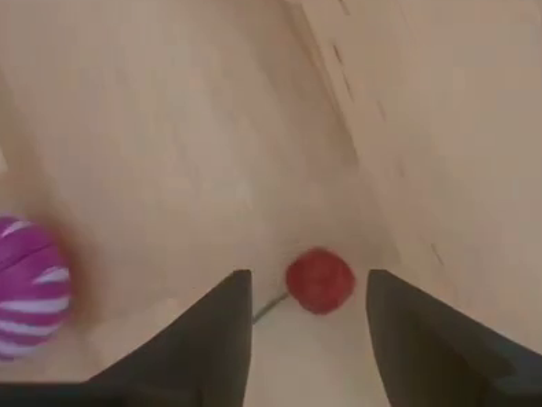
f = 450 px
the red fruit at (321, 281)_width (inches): 1.0
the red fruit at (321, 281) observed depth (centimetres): 16.9
